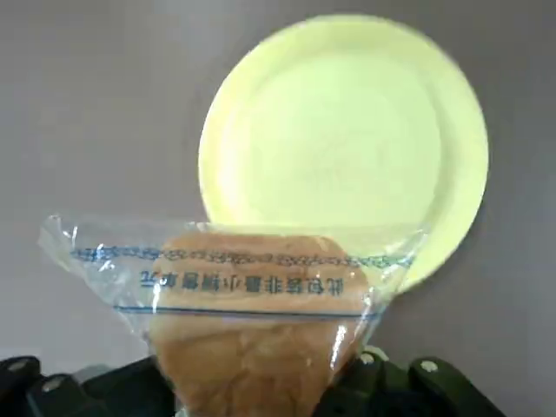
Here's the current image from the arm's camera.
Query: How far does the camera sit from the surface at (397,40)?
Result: Approximately 21 centimeters
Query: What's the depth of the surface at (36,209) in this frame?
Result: Approximately 27 centimeters
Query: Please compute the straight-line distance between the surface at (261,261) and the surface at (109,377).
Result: Approximately 6 centimeters
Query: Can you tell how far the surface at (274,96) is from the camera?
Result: Approximately 23 centimeters
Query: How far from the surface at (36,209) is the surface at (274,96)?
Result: Approximately 21 centimeters
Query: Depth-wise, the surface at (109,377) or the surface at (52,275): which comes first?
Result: The surface at (109,377)
